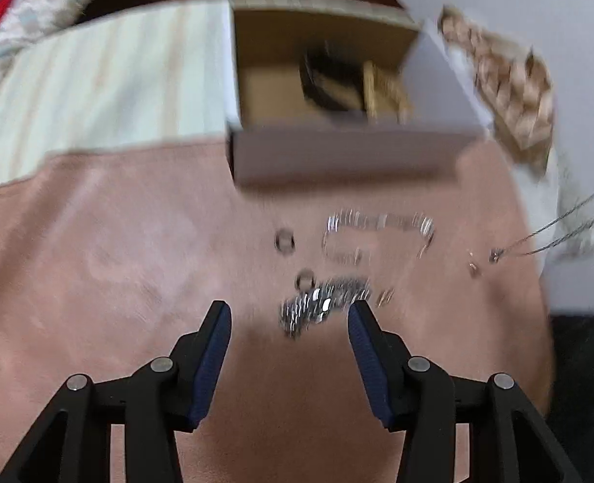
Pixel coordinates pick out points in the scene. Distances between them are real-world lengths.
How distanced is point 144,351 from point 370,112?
233 mm

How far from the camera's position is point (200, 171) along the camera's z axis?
0.654 feet

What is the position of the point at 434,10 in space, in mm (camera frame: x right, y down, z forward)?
(540, -877, 798)

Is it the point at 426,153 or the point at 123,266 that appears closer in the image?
the point at 123,266

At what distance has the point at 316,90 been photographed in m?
0.214

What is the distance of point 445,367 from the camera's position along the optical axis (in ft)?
0.643

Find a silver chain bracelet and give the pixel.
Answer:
(321, 298)

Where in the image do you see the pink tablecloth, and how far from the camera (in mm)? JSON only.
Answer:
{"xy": [115, 288], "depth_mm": 169}

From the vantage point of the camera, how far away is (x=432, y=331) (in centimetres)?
20.2

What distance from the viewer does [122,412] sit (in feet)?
0.202

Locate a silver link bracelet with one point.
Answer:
[403, 222]

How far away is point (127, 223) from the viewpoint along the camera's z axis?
0.592ft

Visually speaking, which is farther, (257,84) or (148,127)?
(257,84)

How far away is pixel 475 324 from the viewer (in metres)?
0.209

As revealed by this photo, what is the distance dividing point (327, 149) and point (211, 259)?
101 mm

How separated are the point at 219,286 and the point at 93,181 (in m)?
0.125

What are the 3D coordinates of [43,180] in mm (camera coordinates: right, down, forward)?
(-191, -44, 161)

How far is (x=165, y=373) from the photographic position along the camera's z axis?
7.1cm

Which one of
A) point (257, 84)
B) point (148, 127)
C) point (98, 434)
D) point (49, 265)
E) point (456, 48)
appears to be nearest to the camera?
point (98, 434)

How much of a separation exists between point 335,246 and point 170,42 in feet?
0.805
